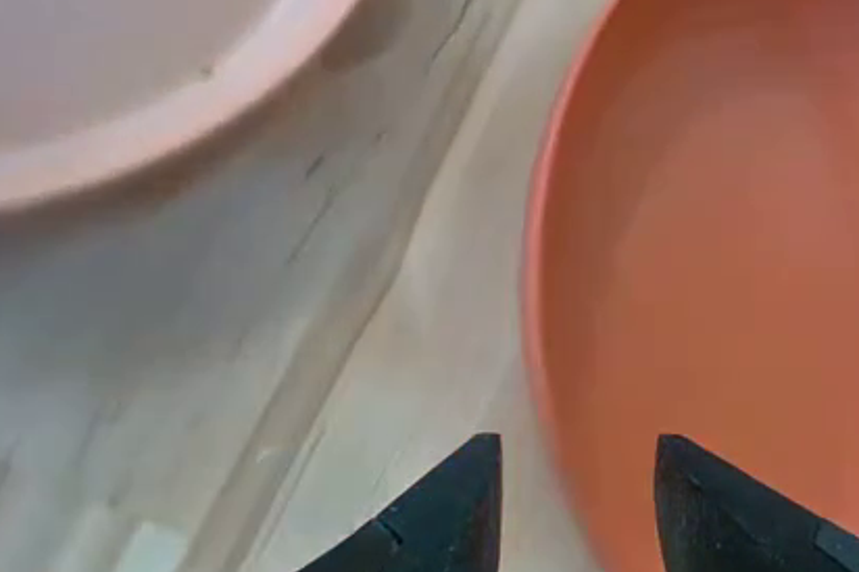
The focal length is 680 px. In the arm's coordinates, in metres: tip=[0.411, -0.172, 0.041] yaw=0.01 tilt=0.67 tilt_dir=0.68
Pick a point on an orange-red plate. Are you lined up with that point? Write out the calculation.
Orange-red plate: pixel (782, 307)
Where the gripper would land if lowered straight down: (455, 442)
Error right in the picture ≈ 0.102 m
Error up in the picture ≈ 0.035 m
Picture right, in the arm's axes = (cos(yaw), sin(yaw)) = (cos(0.01), sin(0.01)) = (1.000, 0.010)
Picture up, in the arm's axes = (-sin(yaw), cos(yaw)) = (-0.010, 1.000)
Move = error right * picture right + error up * picture up = 0.102 * (1.000, 0.010) + 0.035 * (-0.010, 1.000) = (0.102, 0.036) m
Target = tip + move = (0.411, -0.172) + (0.102, 0.036) = (0.513, -0.136) m
Length of the move = sqrt(0.102^2 + 0.036^2) = 0.108 m
Lined up (within 0.02 m)? 0.108 >= 0.02, so no
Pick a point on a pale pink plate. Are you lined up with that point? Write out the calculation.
Pale pink plate: pixel (46, 74)
Where the gripper would land if lowered straight down: (455, 442)
Error right in the picture ≈ -0.077 m
Error up in the picture ≈ 0.066 m
Picture right, in the arm's axes = (cos(yaw), sin(yaw)) = (cos(0.01), sin(0.01)) = (1.000, 0.010)
Picture up, in the arm's axes = (-sin(yaw), cos(yaw)) = (-0.010, 1.000)
Move = error right * picture right + error up * picture up = -0.077 * (1.000, 0.010) + 0.066 * (-0.010, 1.000) = (-0.078, 0.065) m
Target = tip + move = (0.411, -0.172) + (-0.078, 0.065) = (0.333, -0.107) m
Length of the move = sqrt((-0.078)^2 + 0.065^2) = 0.102 m
Lined up (within 0.02 m)? 0.102 >= 0.02, so no
